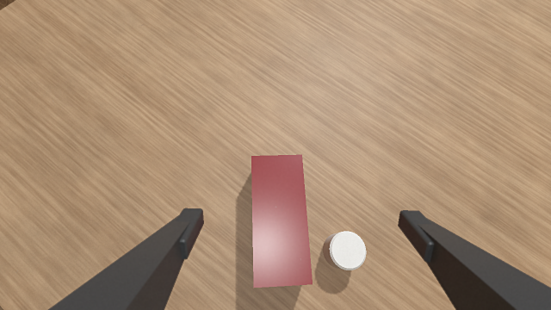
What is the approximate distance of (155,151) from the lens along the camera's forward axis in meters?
0.254

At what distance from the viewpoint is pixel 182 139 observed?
10.21 inches

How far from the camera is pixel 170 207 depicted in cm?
23.8

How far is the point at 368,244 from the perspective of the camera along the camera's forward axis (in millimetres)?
238

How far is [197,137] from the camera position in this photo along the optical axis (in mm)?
261

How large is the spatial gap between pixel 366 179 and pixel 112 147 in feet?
0.770

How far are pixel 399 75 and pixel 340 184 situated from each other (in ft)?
0.465

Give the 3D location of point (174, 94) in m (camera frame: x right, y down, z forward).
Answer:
(-0.100, -0.060, 0.275)

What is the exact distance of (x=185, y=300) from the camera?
0.707 feet

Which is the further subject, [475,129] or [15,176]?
[475,129]

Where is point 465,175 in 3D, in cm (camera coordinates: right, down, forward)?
(18.1, 1.9, 26.4)

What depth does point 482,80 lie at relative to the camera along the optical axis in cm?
30.2

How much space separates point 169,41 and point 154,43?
0.049 ft

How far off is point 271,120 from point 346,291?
164 mm

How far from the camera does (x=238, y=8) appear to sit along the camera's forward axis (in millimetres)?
316

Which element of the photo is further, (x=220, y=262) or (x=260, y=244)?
(x=220, y=262)

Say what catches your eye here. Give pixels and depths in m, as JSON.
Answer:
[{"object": "block", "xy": [280, 222], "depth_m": 0.202}, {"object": "cylinder", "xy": [344, 251], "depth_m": 0.209}]

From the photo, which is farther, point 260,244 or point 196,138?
point 196,138
